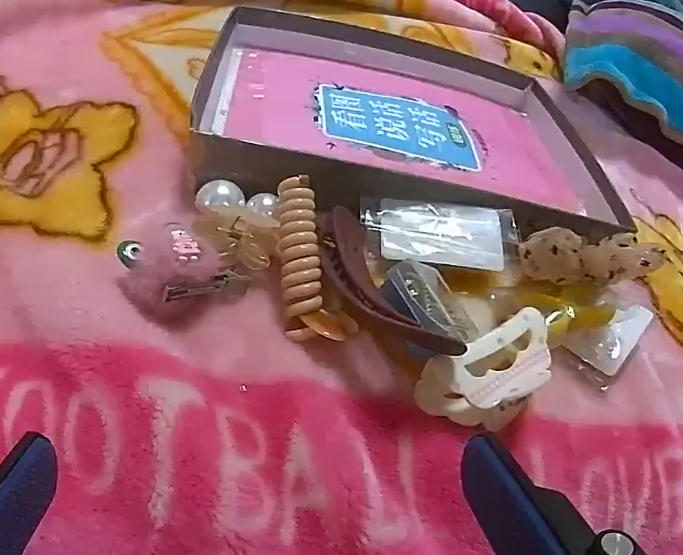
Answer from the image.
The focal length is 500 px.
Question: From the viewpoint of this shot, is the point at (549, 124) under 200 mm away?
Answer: nope

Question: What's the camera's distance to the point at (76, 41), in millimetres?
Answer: 360 mm

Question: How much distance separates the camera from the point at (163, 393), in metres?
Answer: 0.173 m

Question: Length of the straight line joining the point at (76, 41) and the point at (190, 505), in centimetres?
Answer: 40.2 cm

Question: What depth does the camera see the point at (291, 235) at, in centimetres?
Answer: 22.3 cm

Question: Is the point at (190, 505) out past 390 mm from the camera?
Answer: nope

